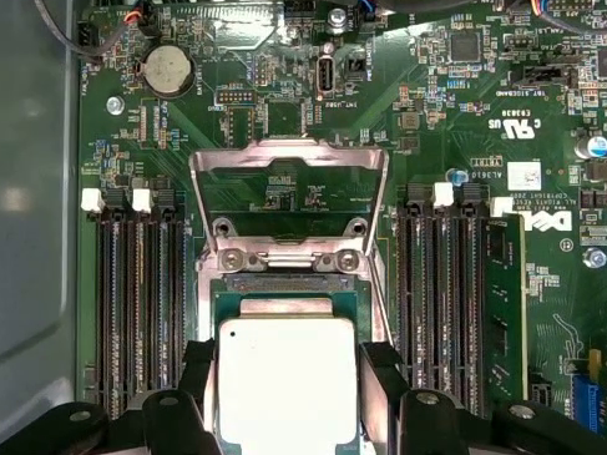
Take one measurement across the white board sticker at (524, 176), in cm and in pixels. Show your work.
Actual size ≈ 1.3 cm
Opposite edges: (506, 176), (540, 176)
Size in the image = 540 − 506 = 34 px
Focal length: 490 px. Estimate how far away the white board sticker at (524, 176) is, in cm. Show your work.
Distance = focal length × actual size / size in the image = 490 × 1.3 / 34 = 18.7 cm
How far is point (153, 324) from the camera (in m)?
0.204
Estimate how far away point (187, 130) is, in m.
0.209
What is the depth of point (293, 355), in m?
0.147
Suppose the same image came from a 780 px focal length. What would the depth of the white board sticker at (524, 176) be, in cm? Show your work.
Distance = focal length × actual size / size in the image = 780 × 1.3 / 34 = 29.8 cm
